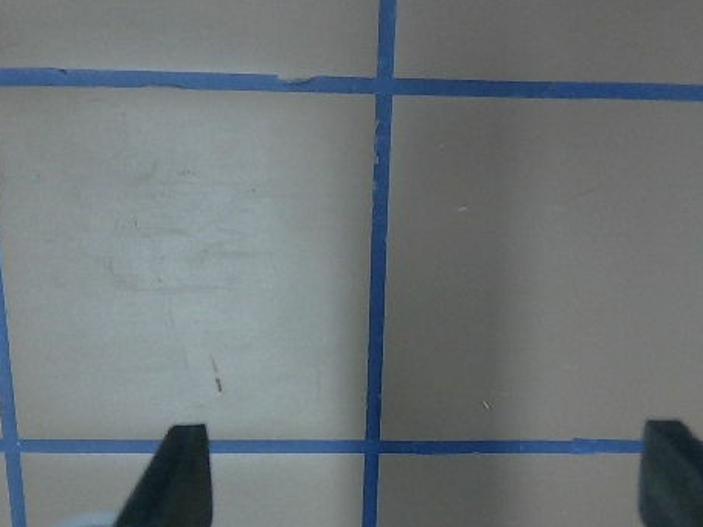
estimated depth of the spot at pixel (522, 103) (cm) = 43.2
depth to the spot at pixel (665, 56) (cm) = 42.6
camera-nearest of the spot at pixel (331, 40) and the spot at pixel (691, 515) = spot at pixel (691, 515)
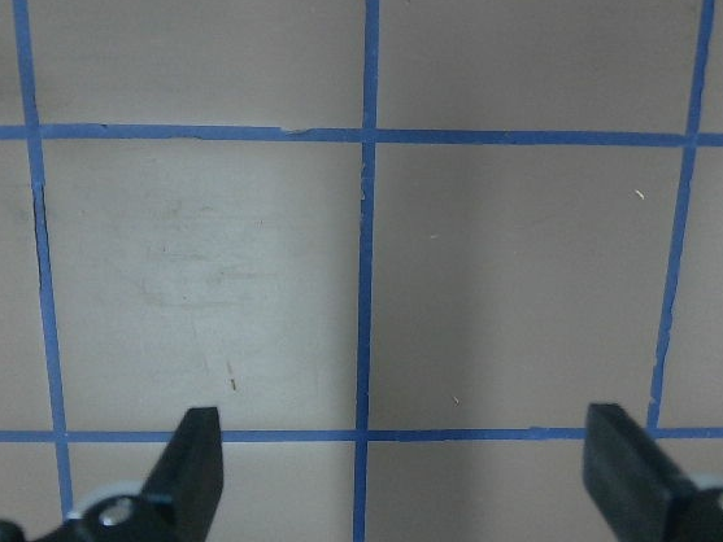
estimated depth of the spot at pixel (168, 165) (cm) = 43.8
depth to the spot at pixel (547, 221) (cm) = 45.9
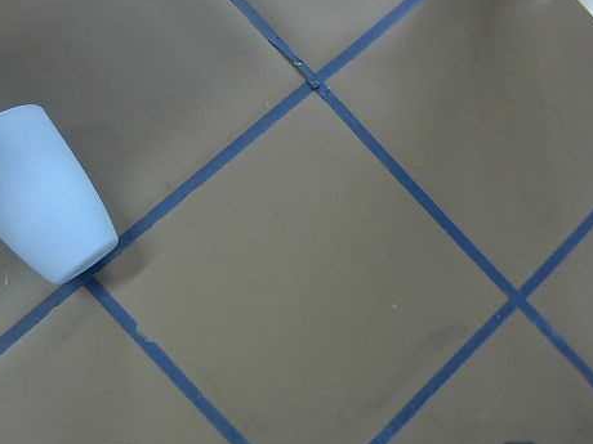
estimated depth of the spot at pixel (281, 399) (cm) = 44.5
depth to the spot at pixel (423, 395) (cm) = 46.5
